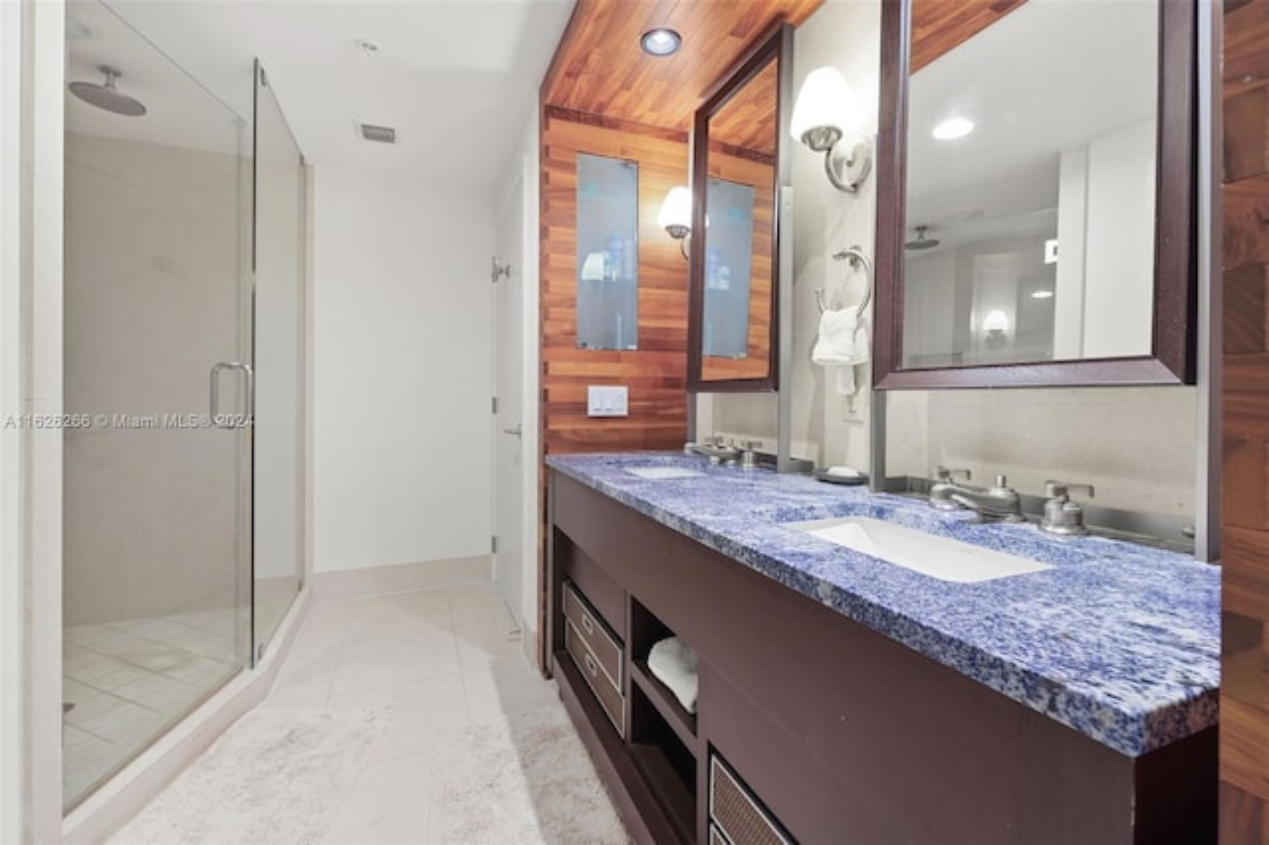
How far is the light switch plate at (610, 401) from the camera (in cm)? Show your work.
Edge pixels: (586, 401), (629, 401)
True span ≈ 16.4 cm
Apparent span = 629 − 586 = 43 px
Focal length ≈ 570 px
Depth = focal length × true span / apparent span = 570 × 16.4 / 43 = 217.4 cm
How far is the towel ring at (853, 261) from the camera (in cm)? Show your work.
Edge pixels: (858, 245), (859, 315)
True span ≈ 17.7 cm
Apparent span = √((859 − 858)² + (315 − 245)²) = 70 px
Depth = focal length × true span / apparent span = 570 × 17.7 / 70 = 144.1 cm
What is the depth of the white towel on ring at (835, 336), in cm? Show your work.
Edge pixels: (835, 309), (835, 365)
True span ≈ 14.1 cm
Apparent span = 365 − 309 = 56 px
Depth = focal length × true span / apparent span = 570 × 14.1 / 56 = 143.5 cm
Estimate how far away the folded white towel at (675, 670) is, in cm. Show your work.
Edge pixels: (651, 646), (697, 695)
True span ≈ 15.2 cm
Apparent span = √((697 − 651)² + (695 − 646)²) = 67 px
Depth = focal length × true span / apparent span = 570 × 15.2 / 67 = 129.3 cm
